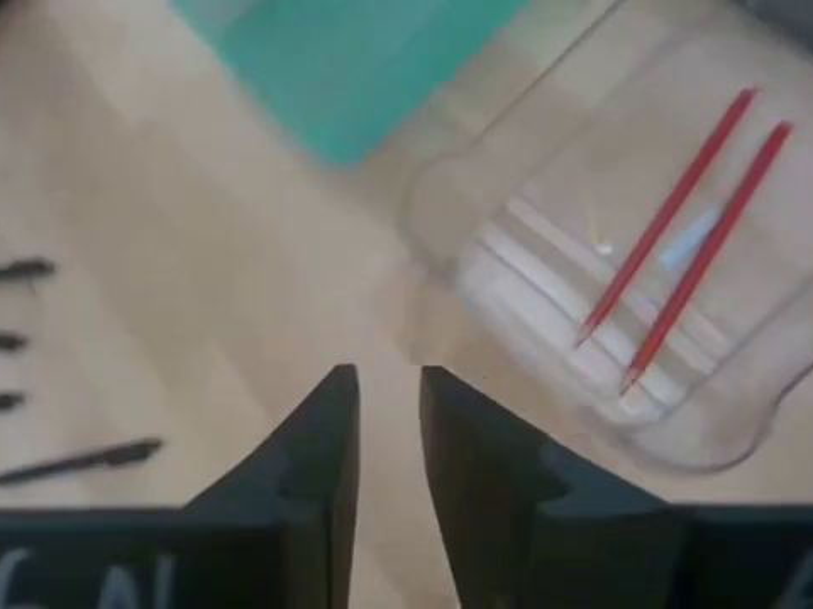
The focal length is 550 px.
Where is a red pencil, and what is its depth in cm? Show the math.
Pixel: (774, 142)
Opposite edges: (621, 393), (787, 122)
Apparent size = √((787 − 621)² + (393 − 122)²) = 318 px
True size ≈ 17.0 cm
Depth = focal length × true size / apparent size = 550 × 17.0 / 318 = 29.4 cm
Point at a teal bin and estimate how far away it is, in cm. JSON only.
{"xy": [341, 61], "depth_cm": 37.9}
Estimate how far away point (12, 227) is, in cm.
44.9
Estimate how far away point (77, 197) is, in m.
0.432
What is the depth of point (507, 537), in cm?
6.9
